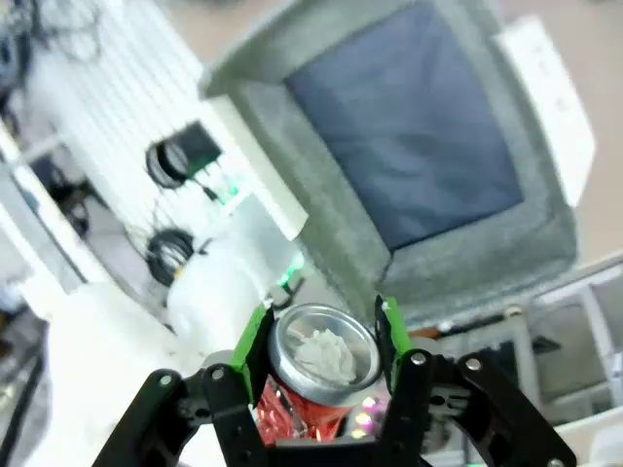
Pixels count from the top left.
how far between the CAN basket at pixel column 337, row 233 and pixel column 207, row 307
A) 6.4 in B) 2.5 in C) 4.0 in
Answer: A
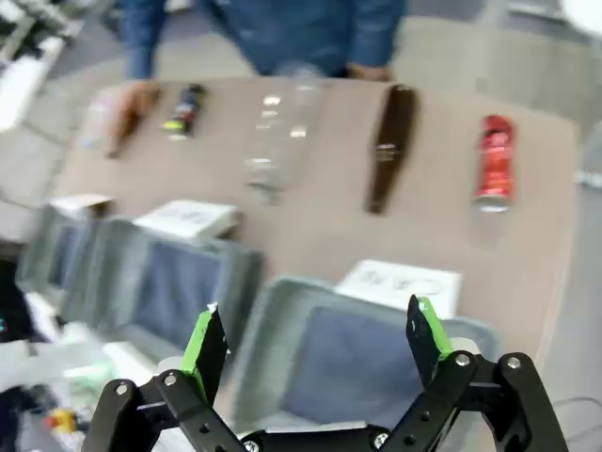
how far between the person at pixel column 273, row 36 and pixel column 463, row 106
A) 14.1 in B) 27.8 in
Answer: A
